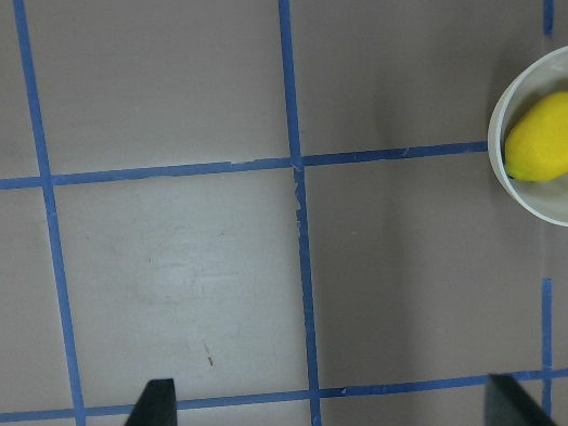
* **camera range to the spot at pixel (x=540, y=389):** 52.3 centimeters.
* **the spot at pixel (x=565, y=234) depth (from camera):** 50.0 centimeters.
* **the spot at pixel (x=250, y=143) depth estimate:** 47.9 centimeters.
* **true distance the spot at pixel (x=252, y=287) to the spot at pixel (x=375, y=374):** 15.6 centimeters.
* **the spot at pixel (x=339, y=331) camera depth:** 51.0 centimeters.
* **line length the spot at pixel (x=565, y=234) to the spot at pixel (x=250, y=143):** 32.6 centimeters.
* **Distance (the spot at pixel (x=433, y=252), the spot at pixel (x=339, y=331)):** 12.3 centimeters.
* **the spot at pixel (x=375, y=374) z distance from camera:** 51.8 centimeters.
